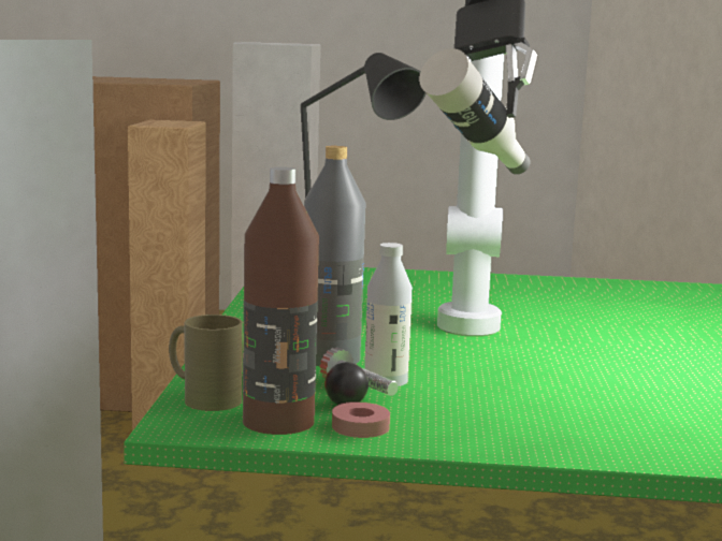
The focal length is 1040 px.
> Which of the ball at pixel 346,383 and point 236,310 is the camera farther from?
point 236,310
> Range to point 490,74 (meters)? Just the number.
1.61
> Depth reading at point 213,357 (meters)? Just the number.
1.28
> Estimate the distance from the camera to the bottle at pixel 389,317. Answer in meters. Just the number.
1.39
